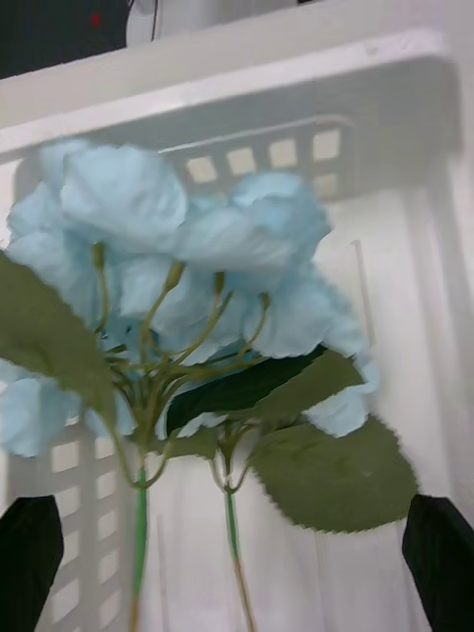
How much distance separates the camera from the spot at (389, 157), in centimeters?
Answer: 24.0 centimeters.
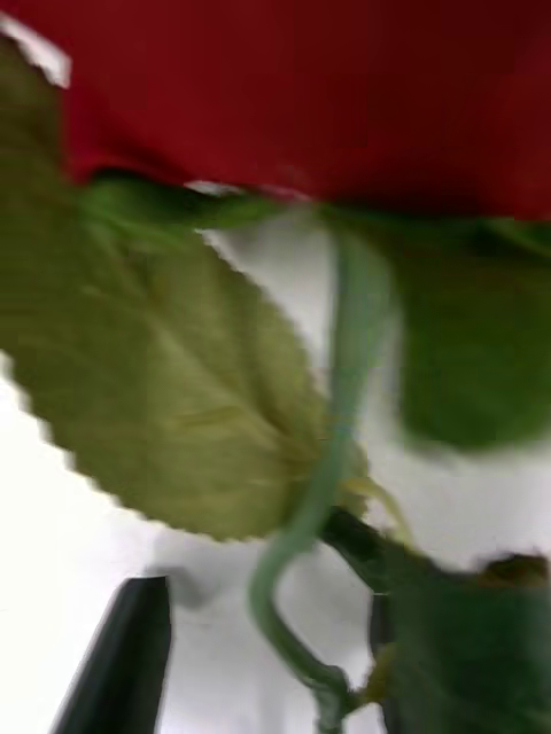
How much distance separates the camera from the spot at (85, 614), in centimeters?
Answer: 11.1 centimeters.
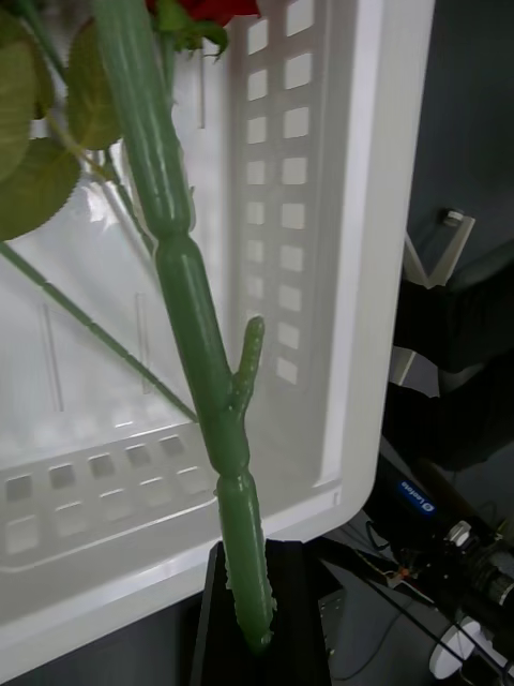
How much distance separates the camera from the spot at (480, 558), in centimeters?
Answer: 55.0 centimeters.
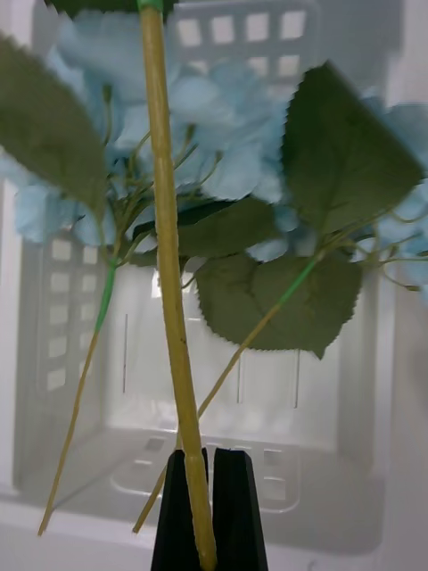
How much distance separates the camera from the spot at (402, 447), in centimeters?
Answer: 30.2 centimeters.
